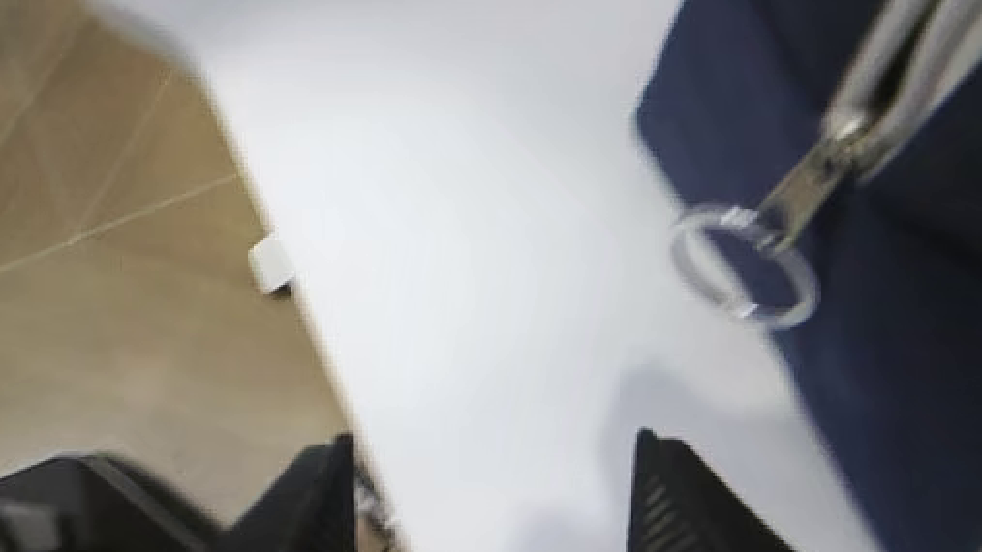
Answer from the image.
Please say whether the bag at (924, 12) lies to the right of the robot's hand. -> Yes
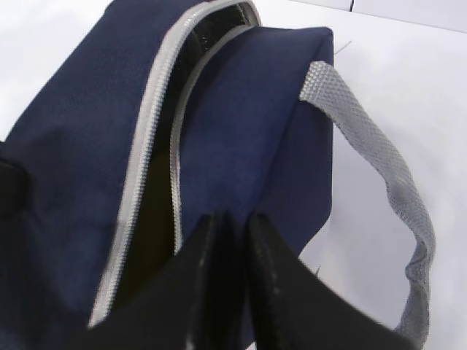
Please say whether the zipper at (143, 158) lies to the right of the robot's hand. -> No
